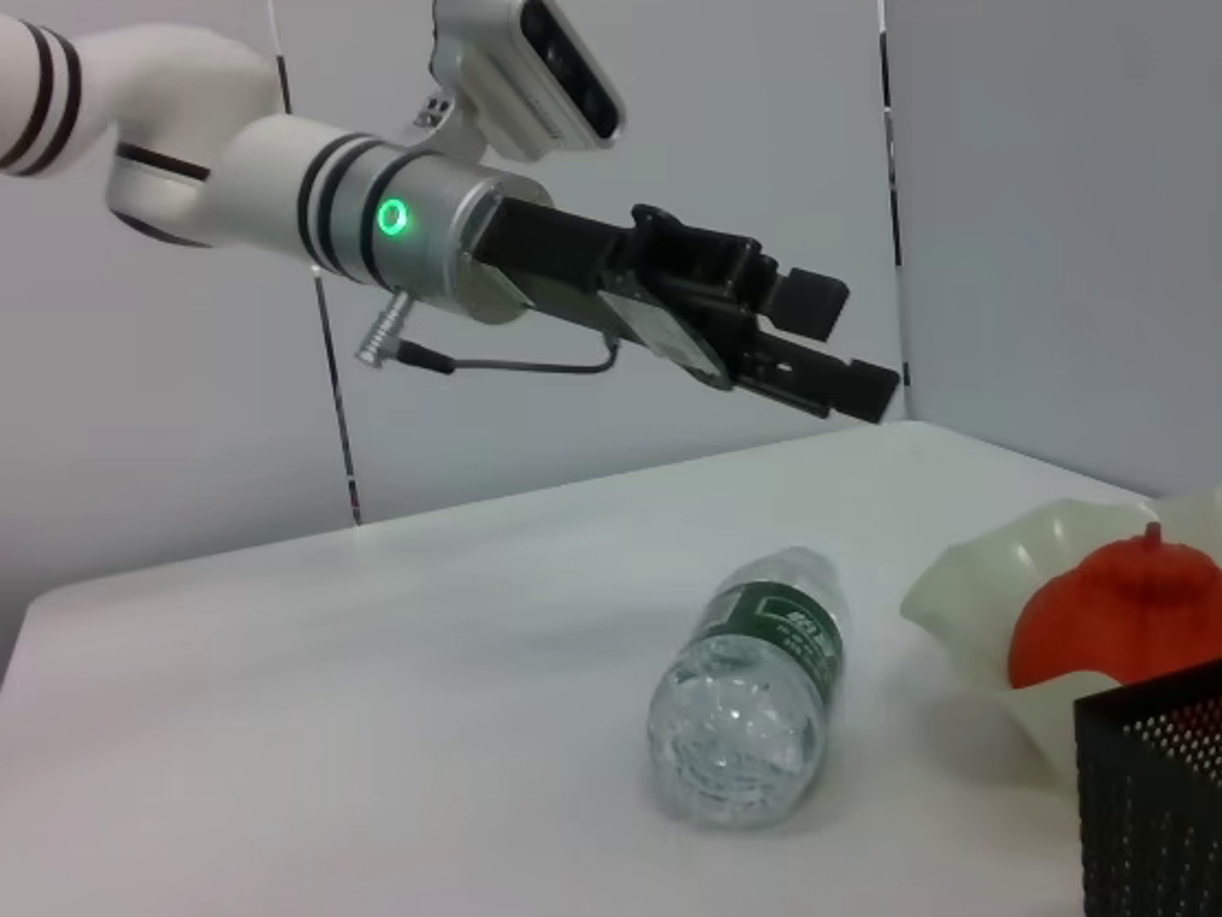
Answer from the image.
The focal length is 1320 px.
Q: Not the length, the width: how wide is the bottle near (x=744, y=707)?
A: 5.9 centimeters
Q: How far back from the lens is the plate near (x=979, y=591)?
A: 51.5 centimeters
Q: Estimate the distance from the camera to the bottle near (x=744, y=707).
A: 43.8 centimeters
